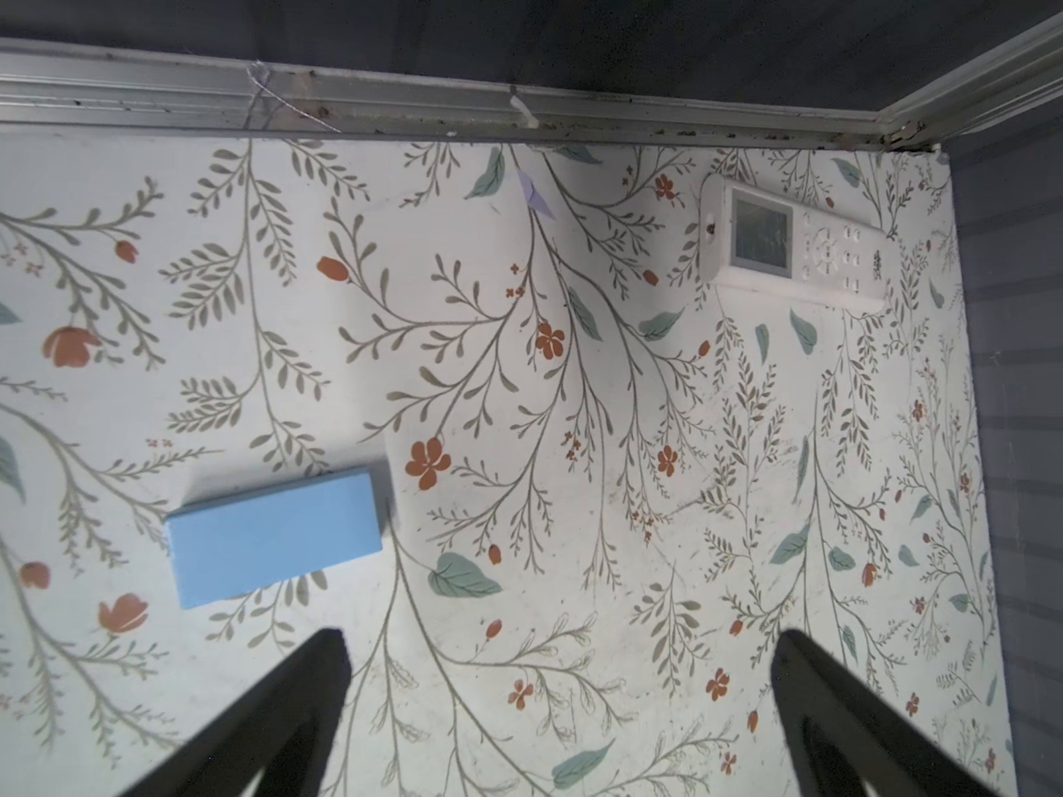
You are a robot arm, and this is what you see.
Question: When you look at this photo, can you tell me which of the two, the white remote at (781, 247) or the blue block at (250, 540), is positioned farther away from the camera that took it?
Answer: The white remote.

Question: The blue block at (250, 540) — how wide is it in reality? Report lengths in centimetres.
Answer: 2.9 centimetres.

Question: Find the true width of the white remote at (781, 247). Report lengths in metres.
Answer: 0.055 metres.

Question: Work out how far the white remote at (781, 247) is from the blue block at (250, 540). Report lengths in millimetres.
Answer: 285 millimetres.

